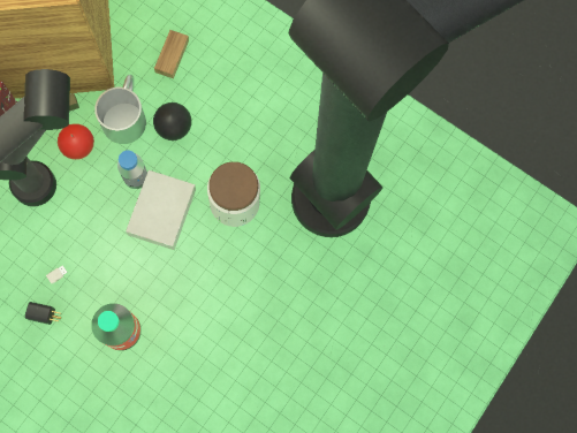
Could you estimate how far the mug at x=121, y=113 is from the camera?
Its depth is about 155 centimeters.
depth of the bottle at x=115, y=327
Close to 133 centimeters.
How far back from the lens is the plug at x=40, y=313?
That's 144 centimeters.
